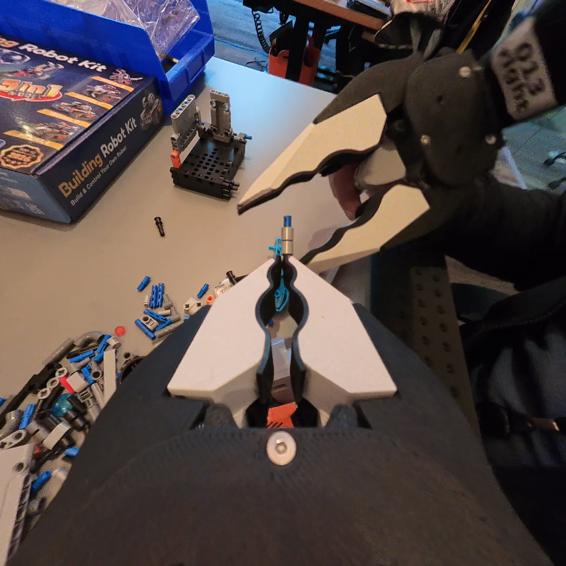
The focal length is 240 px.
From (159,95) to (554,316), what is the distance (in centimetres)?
52.9

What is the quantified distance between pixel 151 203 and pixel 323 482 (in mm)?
325

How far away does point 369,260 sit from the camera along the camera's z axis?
307 millimetres

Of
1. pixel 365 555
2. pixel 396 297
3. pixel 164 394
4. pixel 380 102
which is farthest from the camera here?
pixel 396 297

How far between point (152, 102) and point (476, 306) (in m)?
0.591

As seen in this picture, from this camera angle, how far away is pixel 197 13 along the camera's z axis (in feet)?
1.202

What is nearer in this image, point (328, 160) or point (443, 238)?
point (328, 160)

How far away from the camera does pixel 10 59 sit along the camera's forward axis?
0.280 metres

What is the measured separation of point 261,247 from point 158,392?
23.4 centimetres

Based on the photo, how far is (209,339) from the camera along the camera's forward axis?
0.259ft

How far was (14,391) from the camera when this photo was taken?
18.0 cm

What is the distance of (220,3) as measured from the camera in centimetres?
267.1

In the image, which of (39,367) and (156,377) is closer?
(156,377)

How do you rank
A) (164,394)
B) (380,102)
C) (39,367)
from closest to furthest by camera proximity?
1. (164,394)
2. (380,102)
3. (39,367)

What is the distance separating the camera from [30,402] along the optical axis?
17.8cm

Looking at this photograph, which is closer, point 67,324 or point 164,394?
point 164,394

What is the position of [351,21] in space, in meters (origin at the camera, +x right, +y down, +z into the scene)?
(0.341, -1.306, 1.190)

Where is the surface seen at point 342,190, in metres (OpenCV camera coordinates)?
(0.050, -0.079, 0.202)

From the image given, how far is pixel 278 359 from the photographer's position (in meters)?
0.212

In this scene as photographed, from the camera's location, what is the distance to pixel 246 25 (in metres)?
2.499

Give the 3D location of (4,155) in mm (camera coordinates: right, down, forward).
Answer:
(-245, -113, 210)

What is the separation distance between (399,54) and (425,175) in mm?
1910

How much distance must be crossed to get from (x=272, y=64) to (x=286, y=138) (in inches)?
69.36
